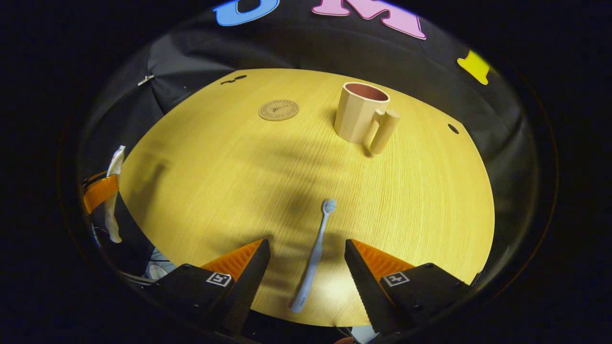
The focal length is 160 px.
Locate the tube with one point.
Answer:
(111, 219)

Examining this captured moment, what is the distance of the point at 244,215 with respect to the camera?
0.596 feet

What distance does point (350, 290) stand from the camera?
0.130 metres

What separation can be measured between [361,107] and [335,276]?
0.827ft

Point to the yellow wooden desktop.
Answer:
(215, 166)

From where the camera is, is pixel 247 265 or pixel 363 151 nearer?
pixel 247 265

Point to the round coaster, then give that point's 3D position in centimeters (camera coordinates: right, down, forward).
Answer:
[278,109], at (-6.1, -16.7, 30.3)

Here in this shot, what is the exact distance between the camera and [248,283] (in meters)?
0.074

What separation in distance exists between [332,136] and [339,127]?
0.86 inches

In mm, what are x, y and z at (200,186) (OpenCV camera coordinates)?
(-169, 17, 201)

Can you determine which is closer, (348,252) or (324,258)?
(348,252)

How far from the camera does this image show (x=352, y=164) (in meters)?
0.227

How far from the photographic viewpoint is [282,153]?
236 mm

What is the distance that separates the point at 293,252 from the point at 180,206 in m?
0.192

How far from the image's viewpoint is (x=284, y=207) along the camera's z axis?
190 millimetres

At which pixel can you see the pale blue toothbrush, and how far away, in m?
(313, 255), 0.153 m

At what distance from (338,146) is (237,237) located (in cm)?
21.5

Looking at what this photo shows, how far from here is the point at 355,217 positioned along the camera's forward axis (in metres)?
0.183

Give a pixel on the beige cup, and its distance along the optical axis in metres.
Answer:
(360, 113), 0.198 metres

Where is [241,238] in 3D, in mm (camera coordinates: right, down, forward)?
(-82, 86, 164)

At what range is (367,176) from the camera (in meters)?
0.216

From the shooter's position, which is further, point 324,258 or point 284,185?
point 284,185
